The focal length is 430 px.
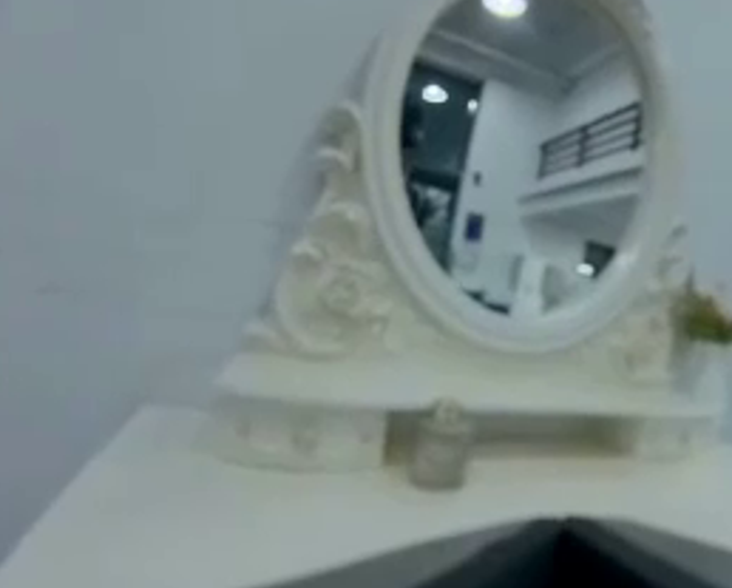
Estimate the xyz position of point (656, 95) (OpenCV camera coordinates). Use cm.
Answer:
(47.1, -36.6, 58.8)

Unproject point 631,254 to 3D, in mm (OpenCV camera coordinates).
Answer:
(428, -72, 613)

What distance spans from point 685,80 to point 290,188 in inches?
28.78

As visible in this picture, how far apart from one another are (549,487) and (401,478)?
174 mm

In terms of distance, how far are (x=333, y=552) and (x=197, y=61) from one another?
568mm

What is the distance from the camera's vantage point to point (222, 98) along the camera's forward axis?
55.1 cm

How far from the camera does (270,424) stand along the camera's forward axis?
1.485 feet

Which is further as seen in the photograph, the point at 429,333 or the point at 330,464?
the point at 429,333

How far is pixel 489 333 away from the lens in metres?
0.58

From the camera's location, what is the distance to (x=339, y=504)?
404 mm

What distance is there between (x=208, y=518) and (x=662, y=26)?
3.247 feet

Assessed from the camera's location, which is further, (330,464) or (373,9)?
(373,9)

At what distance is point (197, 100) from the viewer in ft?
1.80

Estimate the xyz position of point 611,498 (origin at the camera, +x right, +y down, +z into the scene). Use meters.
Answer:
(0.268, 0.247, 0.411)

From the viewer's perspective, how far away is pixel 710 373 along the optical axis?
59.7 cm

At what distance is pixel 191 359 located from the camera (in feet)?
1.88

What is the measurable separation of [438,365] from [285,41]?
0.47 metres

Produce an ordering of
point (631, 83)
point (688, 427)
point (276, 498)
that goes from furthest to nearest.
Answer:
point (631, 83) > point (688, 427) > point (276, 498)

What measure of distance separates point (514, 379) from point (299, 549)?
386 millimetres

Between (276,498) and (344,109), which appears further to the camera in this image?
(344,109)

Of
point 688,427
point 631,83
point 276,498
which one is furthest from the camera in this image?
point 631,83

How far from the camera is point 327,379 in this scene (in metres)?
0.52

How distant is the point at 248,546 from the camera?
33.3 centimetres
